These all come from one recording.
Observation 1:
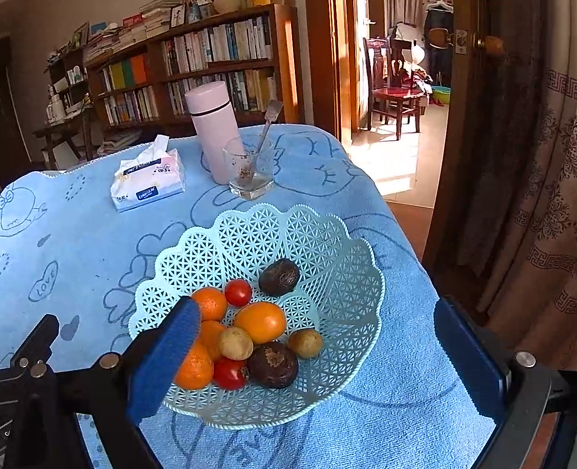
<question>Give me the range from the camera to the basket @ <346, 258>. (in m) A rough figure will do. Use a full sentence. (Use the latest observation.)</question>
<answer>The depth at the basket @ <346, 258> is 0.26 m.</answer>
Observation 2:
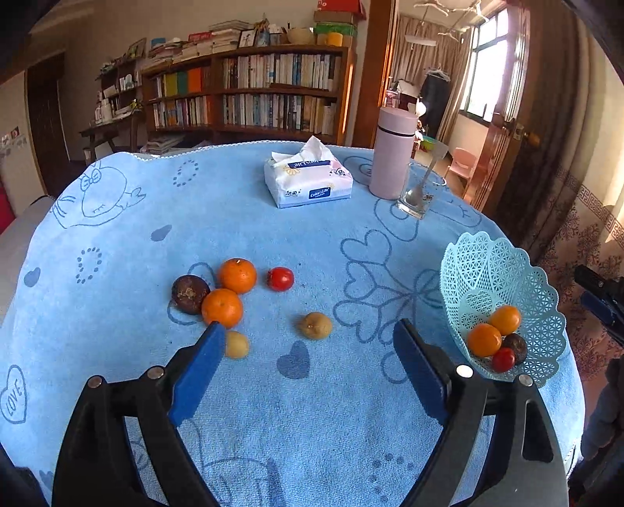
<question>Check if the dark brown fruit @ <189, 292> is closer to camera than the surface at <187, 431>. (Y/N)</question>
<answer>N</answer>
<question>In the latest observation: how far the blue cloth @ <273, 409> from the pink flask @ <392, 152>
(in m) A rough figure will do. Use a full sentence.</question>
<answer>Taking depth into account, the blue cloth @ <273, 409> and the pink flask @ <392, 152> are 0.38 m apart.</answer>
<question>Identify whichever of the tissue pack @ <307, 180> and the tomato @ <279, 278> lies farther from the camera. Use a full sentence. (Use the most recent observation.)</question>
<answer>Of the tissue pack @ <307, 180> and the tomato @ <279, 278>, the one sitting further away is the tissue pack.</answer>
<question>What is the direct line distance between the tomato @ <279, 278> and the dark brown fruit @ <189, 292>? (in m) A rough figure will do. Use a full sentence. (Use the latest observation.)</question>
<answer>The real-world distance between the tomato @ <279, 278> and the dark brown fruit @ <189, 292> is approximately 0.09 m.</answer>
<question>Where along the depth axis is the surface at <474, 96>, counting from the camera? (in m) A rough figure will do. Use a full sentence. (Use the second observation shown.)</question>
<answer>The z-distance from the camera to the surface at <474, 96> is 2.54 m.</answer>
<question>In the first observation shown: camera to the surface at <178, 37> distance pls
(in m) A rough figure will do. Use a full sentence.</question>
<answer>From the lens, the surface at <178, 37> is about 1.24 m away.</answer>
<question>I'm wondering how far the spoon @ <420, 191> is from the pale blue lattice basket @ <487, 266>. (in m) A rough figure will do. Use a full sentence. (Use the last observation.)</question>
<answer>The spoon @ <420, 191> lies at a distance from the pale blue lattice basket @ <487, 266> of about 0.16 m.</answer>
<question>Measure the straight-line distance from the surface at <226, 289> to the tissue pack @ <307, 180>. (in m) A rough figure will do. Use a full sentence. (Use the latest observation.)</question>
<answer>From the surface at <226, 289> to the tissue pack @ <307, 180> it is 0.21 m.</answer>
